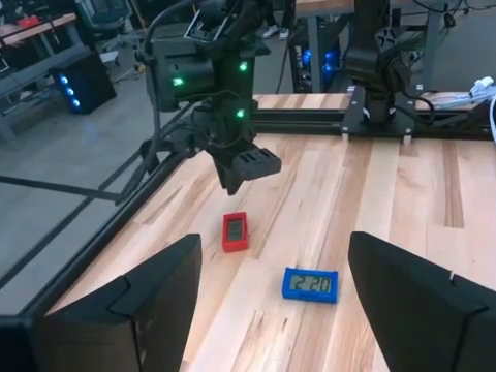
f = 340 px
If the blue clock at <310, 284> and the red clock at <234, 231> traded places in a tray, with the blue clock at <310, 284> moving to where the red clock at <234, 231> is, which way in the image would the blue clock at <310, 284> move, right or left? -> left
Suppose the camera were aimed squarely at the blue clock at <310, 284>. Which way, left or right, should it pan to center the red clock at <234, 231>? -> left
